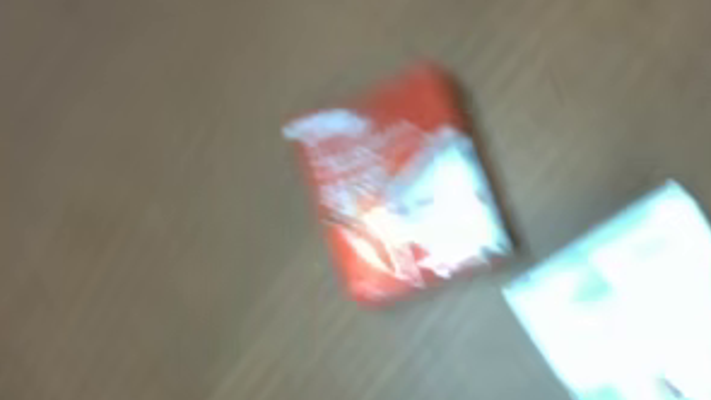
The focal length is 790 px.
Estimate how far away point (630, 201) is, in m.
0.337
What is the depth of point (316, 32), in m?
0.372
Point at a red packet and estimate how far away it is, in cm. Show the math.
Location: (389, 153)
Opposite edges: (363, 97), (437, 283)
Size in pixels = sqrt((437 - 363)^2 + (283 - 97)^2) = 200 px
Real size ≈ 8.7 cm
Depth = focal length * real size / size in pixels = 790 * 8.7 / 200 = 34.4 cm
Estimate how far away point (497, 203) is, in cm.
35.0
